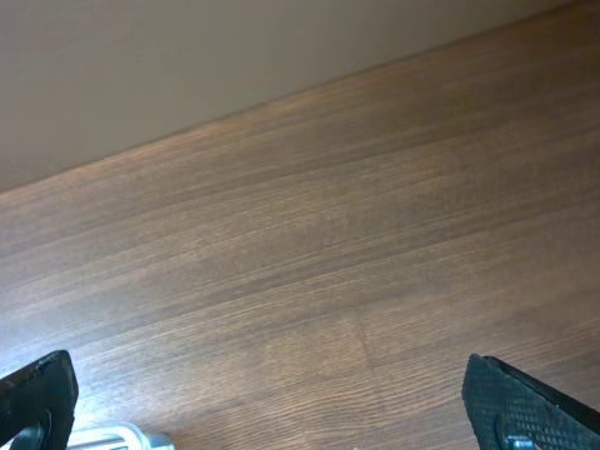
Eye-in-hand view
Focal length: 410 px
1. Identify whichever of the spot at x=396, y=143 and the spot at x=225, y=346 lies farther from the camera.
The spot at x=396, y=143
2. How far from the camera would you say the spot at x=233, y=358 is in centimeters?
39.2 cm
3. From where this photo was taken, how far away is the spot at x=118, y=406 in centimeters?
38.0 cm
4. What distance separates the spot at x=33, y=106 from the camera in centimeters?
40.4 cm
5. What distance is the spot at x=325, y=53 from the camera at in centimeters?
48.3 cm
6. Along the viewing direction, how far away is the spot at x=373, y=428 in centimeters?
35.8 cm
